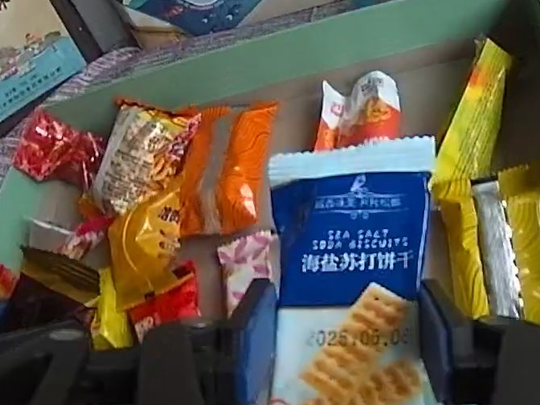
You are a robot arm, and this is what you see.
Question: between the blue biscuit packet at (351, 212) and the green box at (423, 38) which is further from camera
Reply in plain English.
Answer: For the blue biscuit packet at (351, 212) versus the green box at (423, 38), the deeper object is the green box.

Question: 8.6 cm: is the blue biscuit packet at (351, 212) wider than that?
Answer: no

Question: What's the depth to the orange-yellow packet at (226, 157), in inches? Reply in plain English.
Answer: From the viewpoint of this photo, the orange-yellow packet at (226, 157) is 14.3 in away.

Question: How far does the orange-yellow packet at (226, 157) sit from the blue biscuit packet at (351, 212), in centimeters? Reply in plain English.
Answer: The orange-yellow packet at (226, 157) lies at a distance from the blue biscuit packet at (351, 212) of about 22.3 cm.

